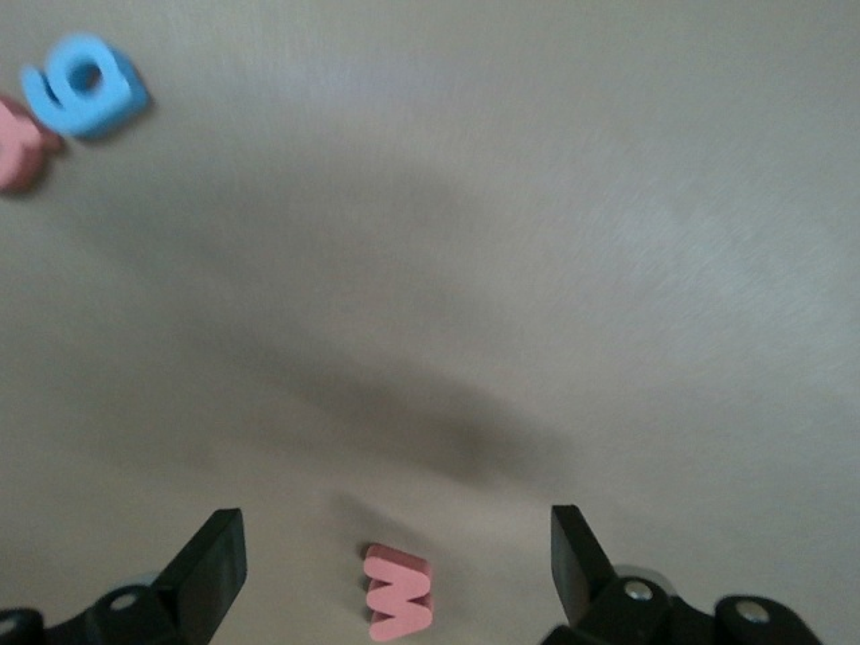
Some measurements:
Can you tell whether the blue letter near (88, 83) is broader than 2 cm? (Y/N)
Y
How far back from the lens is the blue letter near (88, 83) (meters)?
Close to 0.166 m.
